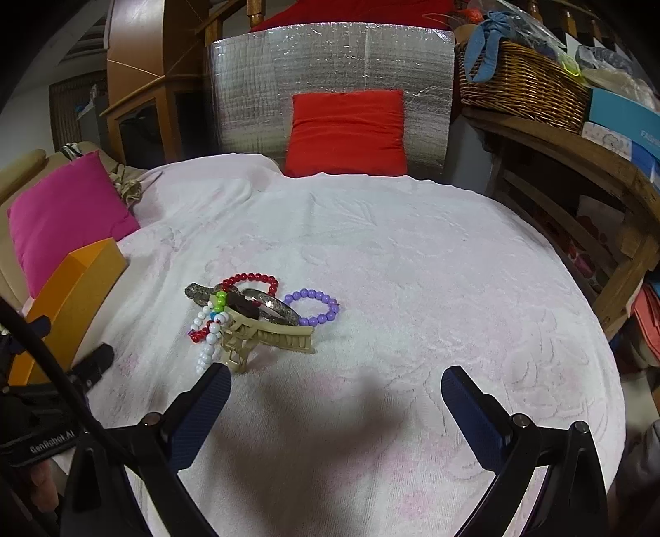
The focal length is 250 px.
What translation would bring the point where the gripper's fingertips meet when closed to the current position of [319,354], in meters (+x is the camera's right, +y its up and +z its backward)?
(-0.015, -0.023, -0.101)

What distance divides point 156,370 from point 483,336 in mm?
357

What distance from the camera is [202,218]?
0.473 metres

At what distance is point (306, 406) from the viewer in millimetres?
192

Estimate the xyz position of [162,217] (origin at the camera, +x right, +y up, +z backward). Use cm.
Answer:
(-47.7, 20.3, -57.0)

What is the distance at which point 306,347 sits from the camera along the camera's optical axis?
0.770ft

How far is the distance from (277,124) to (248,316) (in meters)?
0.970

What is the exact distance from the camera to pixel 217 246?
0.374m

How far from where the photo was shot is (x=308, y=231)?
0.393 metres

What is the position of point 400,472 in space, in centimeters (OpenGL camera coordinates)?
(5.0, -13.6, -14.9)

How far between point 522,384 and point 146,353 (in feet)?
1.347

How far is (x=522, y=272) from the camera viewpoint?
1.062 feet

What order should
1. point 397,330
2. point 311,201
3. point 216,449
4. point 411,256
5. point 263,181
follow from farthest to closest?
point 263,181
point 311,201
point 411,256
point 397,330
point 216,449

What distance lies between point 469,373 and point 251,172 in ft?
2.119

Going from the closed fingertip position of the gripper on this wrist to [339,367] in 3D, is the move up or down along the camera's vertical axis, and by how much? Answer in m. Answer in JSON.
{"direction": "down", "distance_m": 0.033}

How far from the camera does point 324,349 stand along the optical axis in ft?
0.767

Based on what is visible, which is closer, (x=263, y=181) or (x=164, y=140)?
(x=263, y=181)

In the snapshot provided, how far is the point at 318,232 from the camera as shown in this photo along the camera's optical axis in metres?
0.389

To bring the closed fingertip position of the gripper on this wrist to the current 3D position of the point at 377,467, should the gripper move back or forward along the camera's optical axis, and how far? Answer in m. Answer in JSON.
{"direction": "forward", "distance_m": 0.024}

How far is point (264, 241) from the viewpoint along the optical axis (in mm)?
374

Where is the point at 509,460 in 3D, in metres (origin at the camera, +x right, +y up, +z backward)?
(0.048, -0.047, -0.045)

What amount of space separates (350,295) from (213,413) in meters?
0.218

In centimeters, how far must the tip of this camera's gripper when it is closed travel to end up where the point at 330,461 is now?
9.5

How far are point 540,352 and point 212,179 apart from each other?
0.754 metres

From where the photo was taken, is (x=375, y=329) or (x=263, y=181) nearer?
(x=375, y=329)

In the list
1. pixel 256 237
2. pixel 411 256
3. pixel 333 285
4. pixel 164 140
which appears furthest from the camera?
pixel 164 140

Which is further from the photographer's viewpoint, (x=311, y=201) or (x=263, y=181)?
(x=263, y=181)
